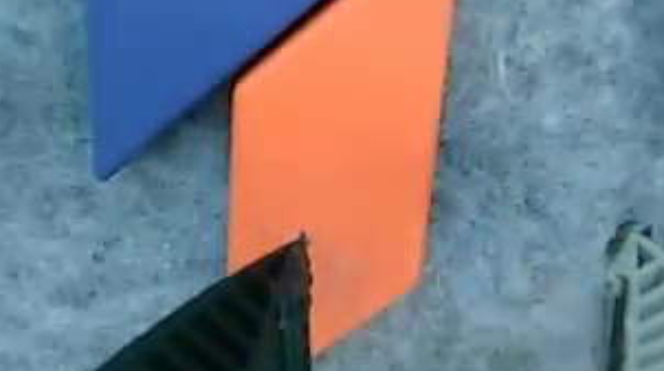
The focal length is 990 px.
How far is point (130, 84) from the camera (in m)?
0.119
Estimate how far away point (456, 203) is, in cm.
13.3
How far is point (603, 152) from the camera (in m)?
0.129
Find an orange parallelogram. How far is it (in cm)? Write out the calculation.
Position in the image: (337, 113)
Edge pixels: (234, 108), (437, 132)
Span in the image = √((437 - 234)² + (132 - 108)²) = 204 px
Real span ≈ 2.5 cm
Depth = focal length × real span / span in the image = 990 × 2.5 / 204 = 12.1 cm
